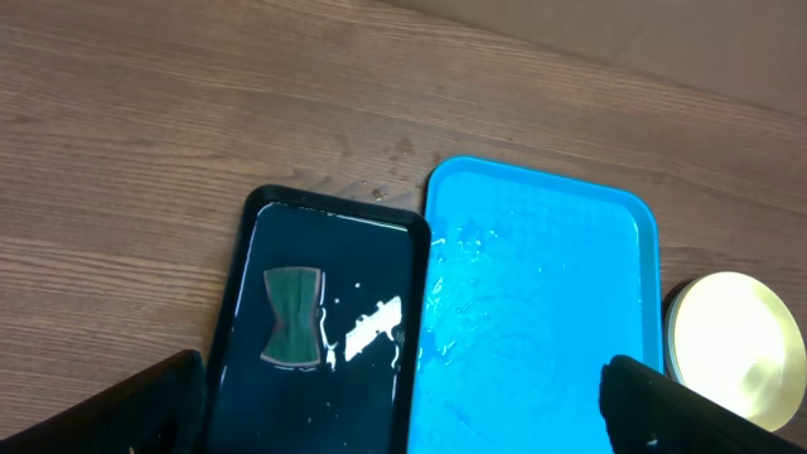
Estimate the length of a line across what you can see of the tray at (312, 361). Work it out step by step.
Real span ≈ 19.2 cm
Edge pixels: (220, 316), (416, 339)
Span in the image = √((416 - 220)² + (339 - 316)²) = 197 px
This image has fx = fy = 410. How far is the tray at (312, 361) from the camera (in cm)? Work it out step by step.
Distance = focal length · real span / span in the image = 410 · 19.2 / 197 = 40.0 cm
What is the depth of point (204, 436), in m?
0.365
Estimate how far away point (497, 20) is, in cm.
54.7
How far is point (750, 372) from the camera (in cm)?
50.1
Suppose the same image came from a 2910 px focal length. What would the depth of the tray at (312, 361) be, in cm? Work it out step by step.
Distance = focal length · real span / span in the image = 2910 · 19.2 / 197 = 283.6 cm
